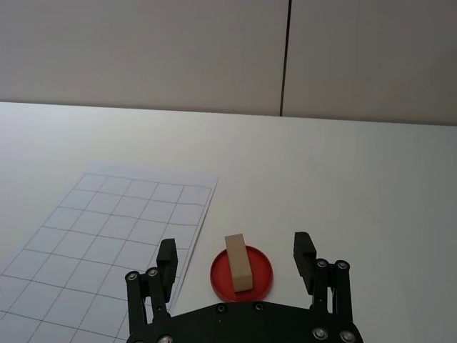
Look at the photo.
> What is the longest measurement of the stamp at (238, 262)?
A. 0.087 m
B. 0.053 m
B
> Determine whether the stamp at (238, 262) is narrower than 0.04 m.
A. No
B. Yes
B
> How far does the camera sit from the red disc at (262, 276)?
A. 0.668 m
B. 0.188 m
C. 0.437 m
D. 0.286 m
D
